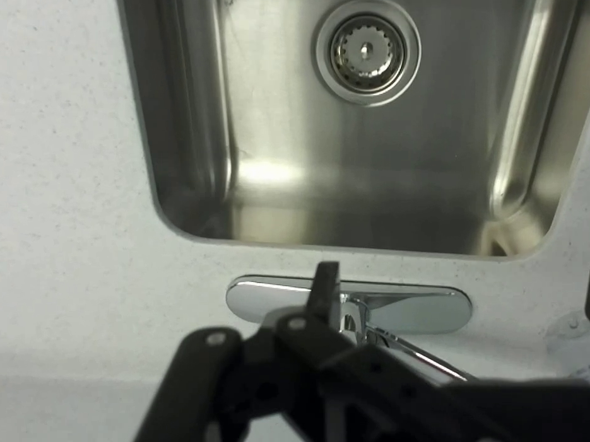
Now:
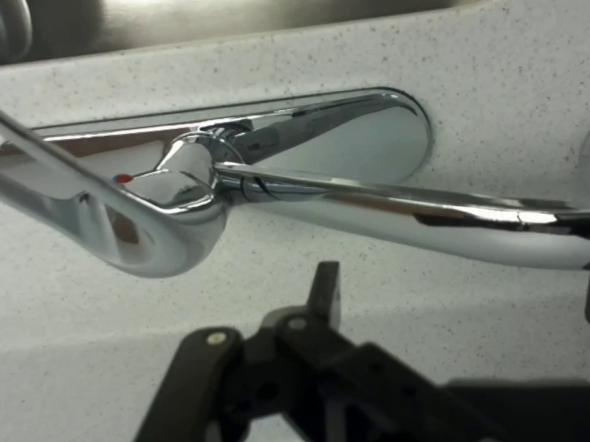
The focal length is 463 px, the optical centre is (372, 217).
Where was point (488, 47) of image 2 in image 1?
[510, 279]
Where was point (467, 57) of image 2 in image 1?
[498, 281]
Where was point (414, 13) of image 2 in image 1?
[477, 259]
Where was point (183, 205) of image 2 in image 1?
hidden
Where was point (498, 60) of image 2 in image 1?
[513, 285]
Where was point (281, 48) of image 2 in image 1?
[405, 262]
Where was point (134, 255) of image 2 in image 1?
hidden
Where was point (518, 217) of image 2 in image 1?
hidden
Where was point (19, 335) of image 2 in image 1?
hidden
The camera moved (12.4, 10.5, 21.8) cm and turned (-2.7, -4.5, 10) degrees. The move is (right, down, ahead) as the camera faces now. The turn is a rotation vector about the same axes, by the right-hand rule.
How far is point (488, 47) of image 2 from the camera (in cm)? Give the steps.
Match in image 1: (510, 279)
Lens distortion: small
Without the rotation = (510, 279) rotated by (2.7, 4.5, -10) degrees = (557, 230)
Shift in y = 230 − 47 = 183 px
Pixels from centre = 230 − 217 = 13 px
Depth = (focal length × move down − pixels from centre × move ahead) / shift = (463 × 10.5 − 13 × 21.8) / 183 = (4861.5 − 283.4) / 183 = 4578.1 / 183 = 25.0 cm
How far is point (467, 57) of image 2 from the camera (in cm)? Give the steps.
Match in image 1: (498, 281)
Lens distortion: small
Without the rotation = (498, 281) rotated by (2.7, 4.5, -10) degrees = (545, 234)
Shift in y = 234 − 57 = 177 px
Pixels from centre = 234 − 217 = 17 px
Depth = (focal length × move down − pixels from centre × move ahead) / shift = (463 × 10.5 − 17 × 21.8) / 177 = (4861.5 − 370.6) / 177 = 4490.9 / 177 = 25.4 cm
